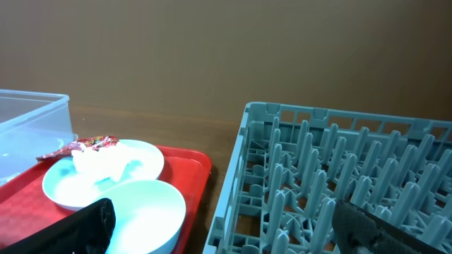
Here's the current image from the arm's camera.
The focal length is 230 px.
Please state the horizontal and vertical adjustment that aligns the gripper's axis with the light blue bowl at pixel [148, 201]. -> 10.7 cm to the left, 15.8 cm down
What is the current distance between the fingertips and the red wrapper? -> about 42.7 cm
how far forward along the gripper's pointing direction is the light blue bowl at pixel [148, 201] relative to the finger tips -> about 17.5 cm
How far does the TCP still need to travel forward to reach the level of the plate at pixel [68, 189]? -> about 21.1 cm
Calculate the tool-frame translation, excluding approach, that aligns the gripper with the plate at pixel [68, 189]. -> 24.8 cm to the left, 16.9 cm down
